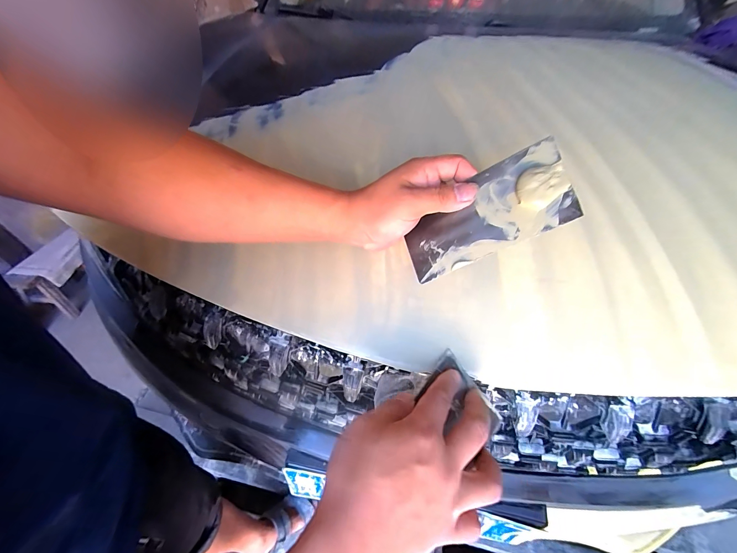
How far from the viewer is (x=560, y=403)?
363 mm

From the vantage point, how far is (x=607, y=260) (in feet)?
1.013

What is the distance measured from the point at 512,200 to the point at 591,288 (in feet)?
0.446

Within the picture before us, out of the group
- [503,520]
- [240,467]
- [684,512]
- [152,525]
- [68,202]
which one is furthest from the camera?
[240,467]

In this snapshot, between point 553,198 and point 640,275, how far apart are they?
157 mm

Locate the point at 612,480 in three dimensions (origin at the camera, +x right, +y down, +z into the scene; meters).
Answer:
(0.385, 0.321, 0.489)

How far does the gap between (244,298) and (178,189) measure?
129 mm

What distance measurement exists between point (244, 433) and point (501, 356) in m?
0.520

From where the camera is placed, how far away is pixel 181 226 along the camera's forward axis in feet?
0.874

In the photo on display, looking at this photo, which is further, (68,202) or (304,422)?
(304,422)

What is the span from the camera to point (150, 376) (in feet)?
2.176

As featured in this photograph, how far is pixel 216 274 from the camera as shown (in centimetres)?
35.1

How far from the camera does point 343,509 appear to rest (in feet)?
0.569

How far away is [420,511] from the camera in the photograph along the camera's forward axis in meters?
0.183

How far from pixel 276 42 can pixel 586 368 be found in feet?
4.455

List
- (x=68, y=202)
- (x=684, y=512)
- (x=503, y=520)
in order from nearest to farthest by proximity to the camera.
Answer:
(x=68, y=202), (x=503, y=520), (x=684, y=512)

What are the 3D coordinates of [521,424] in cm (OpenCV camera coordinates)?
(17.1, 16.6, 34.7)

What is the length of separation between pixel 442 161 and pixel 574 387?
0.760 feet

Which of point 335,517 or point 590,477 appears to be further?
point 590,477

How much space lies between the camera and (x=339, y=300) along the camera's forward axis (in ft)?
1.033

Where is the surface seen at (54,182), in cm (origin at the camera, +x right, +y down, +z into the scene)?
(-22.5, -6.7, 22.2)

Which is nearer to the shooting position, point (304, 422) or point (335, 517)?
point (335, 517)

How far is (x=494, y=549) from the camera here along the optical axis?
0.913 metres
